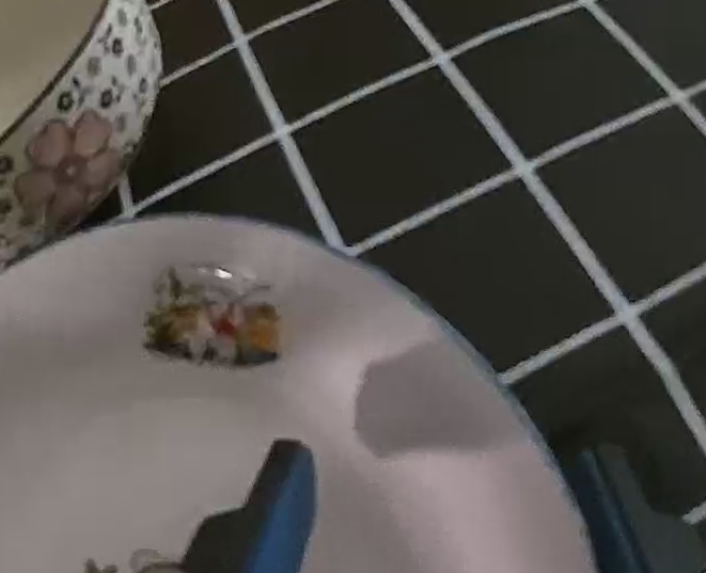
In this picture, how far from the camera is the point at (76, 440)? Answer in centimeters. Answer in a sentence. Answer: I'd estimate 14.3 cm.
Compute the norm of the vector from the floral bowl near (15, 99) to the point at (112, 77). Answer in centimeters. Tell me briefly. Answer: Around 5.6 cm.
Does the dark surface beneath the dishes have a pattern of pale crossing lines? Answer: Yes, it does.
How far off is the floral bowl near (15, 99) from whoever took this picture? Answer in centimeters. Answer in a sentence. Answer: The depth is 17.8 cm.
Which is closest to the camera between the point at (25, 94) and the point at (559, 312)? Answer in a sentence. Answer: The point at (559, 312) is nearer.
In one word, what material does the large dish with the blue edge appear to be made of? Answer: Ceramic
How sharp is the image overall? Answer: Somewhat soft and blurry.
